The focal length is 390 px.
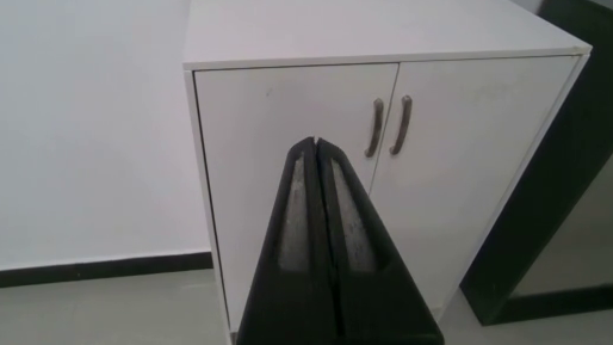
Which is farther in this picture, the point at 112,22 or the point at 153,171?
the point at 153,171

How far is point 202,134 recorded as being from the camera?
44.1cm

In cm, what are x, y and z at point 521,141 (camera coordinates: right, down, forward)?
(30.7, -4.5, 57.6)

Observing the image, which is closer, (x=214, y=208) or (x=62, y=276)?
(x=214, y=208)

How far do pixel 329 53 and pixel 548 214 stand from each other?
1.911ft

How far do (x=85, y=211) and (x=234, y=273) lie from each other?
1.459 ft

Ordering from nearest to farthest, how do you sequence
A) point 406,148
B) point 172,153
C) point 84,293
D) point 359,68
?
point 359,68, point 406,148, point 172,153, point 84,293

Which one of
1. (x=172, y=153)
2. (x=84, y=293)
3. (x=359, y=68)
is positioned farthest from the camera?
(x=84, y=293)

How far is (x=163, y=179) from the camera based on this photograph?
840 millimetres

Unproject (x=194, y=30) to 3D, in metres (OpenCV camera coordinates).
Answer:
(-0.131, -0.166, 0.447)

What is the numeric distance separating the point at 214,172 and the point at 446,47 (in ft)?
1.026

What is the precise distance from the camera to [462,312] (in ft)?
3.425

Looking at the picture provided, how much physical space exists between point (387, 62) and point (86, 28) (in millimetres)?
485

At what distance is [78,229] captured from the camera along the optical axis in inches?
35.26

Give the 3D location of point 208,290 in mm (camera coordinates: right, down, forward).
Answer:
(-260, 311, 1017)

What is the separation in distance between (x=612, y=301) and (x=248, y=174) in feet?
3.693

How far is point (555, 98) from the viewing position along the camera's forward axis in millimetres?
534

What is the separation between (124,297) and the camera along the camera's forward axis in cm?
98.3

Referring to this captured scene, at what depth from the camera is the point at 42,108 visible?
0.677 meters

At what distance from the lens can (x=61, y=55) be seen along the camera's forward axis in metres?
0.623

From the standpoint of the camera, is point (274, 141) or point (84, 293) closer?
point (274, 141)

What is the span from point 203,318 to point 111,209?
0.351 metres

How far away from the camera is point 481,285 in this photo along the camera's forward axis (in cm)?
98.6
